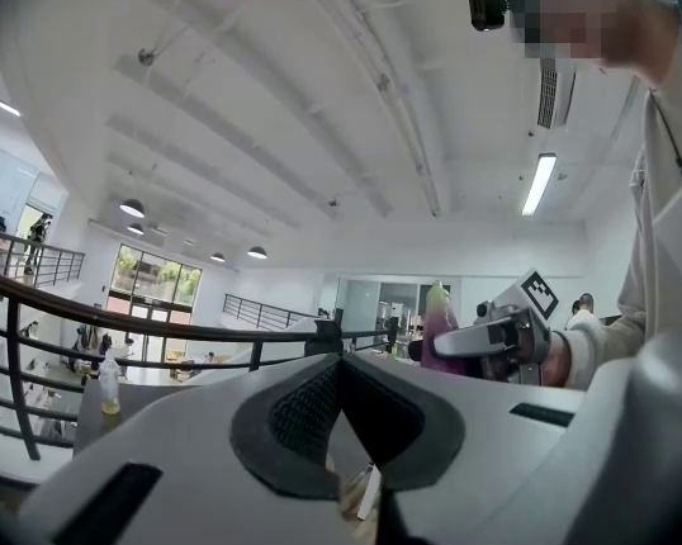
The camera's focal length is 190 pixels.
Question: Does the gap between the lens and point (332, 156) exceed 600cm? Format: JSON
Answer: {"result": false}

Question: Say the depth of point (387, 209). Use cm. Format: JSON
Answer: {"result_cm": 394.4}

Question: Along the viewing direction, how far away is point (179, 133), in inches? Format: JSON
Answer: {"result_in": 89.2}

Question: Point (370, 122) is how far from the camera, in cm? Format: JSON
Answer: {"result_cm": 200.8}

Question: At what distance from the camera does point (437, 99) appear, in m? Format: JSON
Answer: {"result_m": 1.414}

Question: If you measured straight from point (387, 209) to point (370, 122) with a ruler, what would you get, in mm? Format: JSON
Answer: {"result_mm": 2110}

